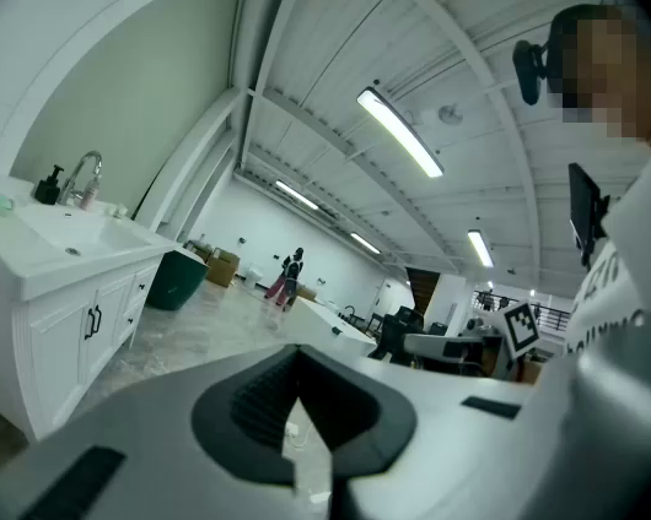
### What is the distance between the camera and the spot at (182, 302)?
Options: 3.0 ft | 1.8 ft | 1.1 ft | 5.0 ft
5.0 ft

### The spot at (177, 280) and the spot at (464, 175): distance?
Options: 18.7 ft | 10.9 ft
10.9 ft

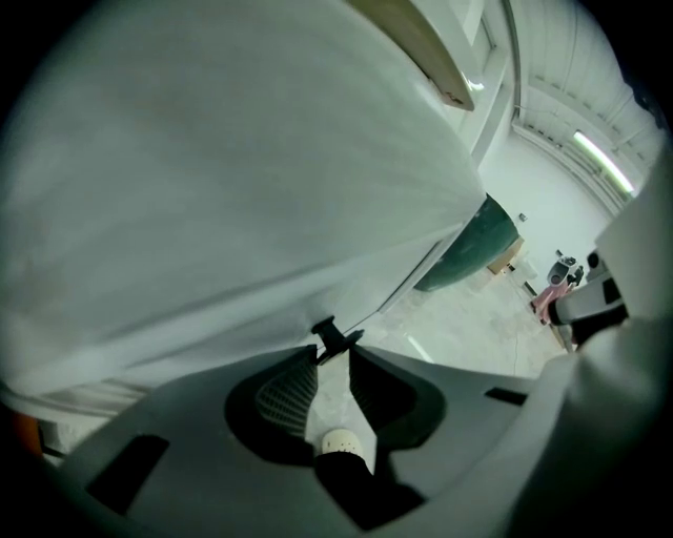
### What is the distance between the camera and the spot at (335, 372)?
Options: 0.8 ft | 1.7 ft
1.7 ft

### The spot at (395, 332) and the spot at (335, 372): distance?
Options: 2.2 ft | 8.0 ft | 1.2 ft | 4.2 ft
1.2 ft

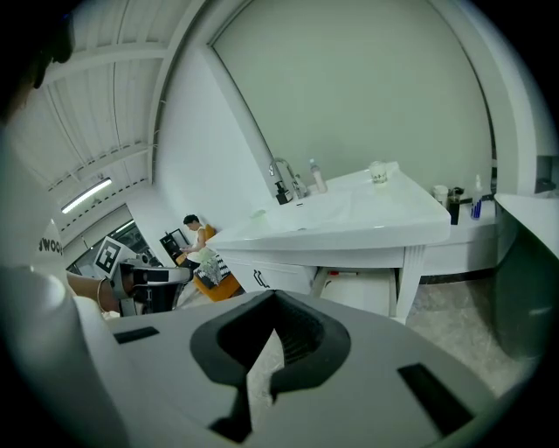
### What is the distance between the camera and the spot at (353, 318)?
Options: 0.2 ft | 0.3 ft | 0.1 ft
0.2 ft

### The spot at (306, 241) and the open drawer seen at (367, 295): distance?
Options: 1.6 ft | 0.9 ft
0.9 ft

